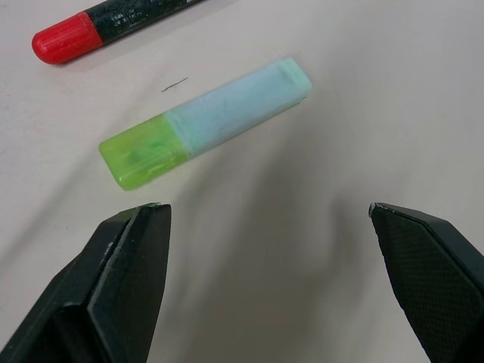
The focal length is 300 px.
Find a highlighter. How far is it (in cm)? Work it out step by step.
Location: (205, 122)
Opposite edges: (109, 170), (304, 72)
Size in pixels = √((304 - 109)² + (170 - 72)²) = 218 px
Real size ≈ 10.4 cm
Depth = focal length × real size / size in pixels = 300 × 10.4 / 218 = 14.3 cm
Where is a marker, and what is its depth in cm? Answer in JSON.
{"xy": [76, 34], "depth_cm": 14.5}
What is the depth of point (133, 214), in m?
0.076
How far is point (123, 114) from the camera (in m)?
0.148
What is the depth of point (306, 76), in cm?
15.1
